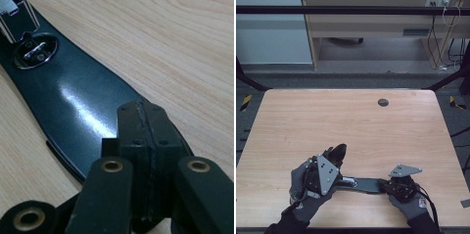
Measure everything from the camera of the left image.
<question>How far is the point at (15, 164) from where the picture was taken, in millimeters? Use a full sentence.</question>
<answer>From where the picture was taken, the point at (15, 164) is about 134 mm away.</answer>
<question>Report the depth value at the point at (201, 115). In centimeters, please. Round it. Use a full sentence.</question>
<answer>The z-distance from the camera to the point at (201, 115) is 13 cm.</answer>
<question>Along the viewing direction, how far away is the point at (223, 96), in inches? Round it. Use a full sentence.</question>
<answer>From the viewpoint of this photo, the point at (223, 96) is 5 in away.</answer>
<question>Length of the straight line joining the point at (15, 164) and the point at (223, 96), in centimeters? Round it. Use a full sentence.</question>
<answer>The real-world distance between the point at (15, 164) and the point at (223, 96) is approximately 11 cm.</answer>
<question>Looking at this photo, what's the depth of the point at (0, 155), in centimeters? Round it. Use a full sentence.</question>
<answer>The distance from the camera to the point at (0, 155) is 14 cm.</answer>
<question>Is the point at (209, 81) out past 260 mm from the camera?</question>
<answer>No.</answer>
